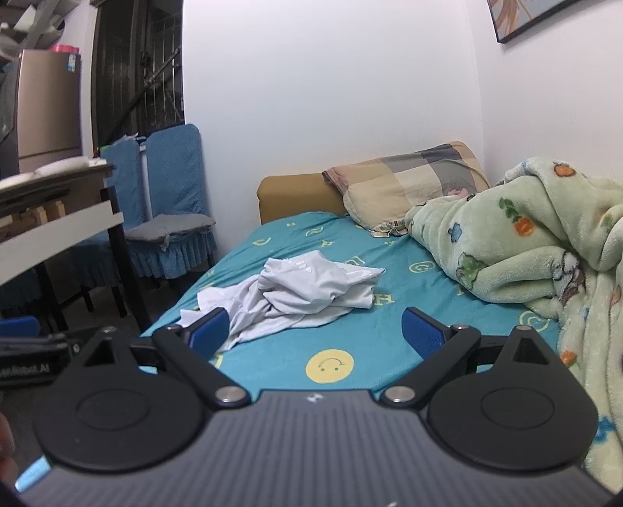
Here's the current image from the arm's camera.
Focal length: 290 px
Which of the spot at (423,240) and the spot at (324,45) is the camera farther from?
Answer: The spot at (324,45)
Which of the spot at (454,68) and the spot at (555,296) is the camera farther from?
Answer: The spot at (454,68)
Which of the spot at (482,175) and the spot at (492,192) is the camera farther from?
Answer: The spot at (482,175)
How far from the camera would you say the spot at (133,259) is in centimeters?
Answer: Approximately 113.2 centimetres
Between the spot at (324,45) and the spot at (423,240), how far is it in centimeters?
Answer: Approximately 105.9 centimetres
